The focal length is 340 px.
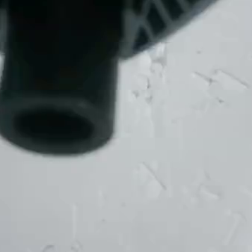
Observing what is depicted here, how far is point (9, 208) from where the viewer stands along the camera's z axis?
240 millimetres

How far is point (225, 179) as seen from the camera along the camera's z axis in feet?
0.744

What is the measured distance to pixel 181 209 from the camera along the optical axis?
9.10 inches

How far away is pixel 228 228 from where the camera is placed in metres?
0.230

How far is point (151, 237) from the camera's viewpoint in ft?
0.769

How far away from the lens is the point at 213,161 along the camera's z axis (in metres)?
0.226

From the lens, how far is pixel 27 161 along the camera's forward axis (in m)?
0.235

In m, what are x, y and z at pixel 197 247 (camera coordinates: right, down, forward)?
(0.050, 0.083, 0.233)

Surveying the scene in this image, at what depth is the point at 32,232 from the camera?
24.1 cm

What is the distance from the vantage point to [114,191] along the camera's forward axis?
0.767 feet
